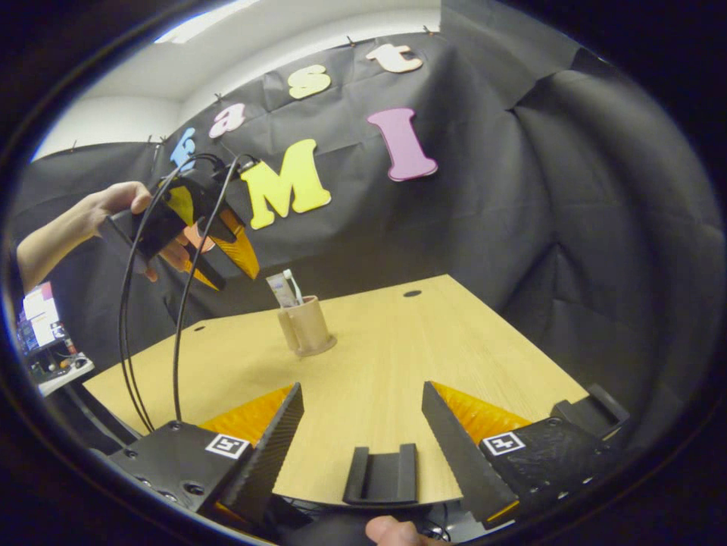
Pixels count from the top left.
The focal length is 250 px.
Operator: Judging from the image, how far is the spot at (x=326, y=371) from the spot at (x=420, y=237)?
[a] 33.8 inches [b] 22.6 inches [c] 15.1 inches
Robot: b
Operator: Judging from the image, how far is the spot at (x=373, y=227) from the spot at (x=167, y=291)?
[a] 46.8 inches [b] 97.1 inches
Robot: a
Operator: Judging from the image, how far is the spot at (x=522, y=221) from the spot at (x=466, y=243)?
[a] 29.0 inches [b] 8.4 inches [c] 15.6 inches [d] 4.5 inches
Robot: b
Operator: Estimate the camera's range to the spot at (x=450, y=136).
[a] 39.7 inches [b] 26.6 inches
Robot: b
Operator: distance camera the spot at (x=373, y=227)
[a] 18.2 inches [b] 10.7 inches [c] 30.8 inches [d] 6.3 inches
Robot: c
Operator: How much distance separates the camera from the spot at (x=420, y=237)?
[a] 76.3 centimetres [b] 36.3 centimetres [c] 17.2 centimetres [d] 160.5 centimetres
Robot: a
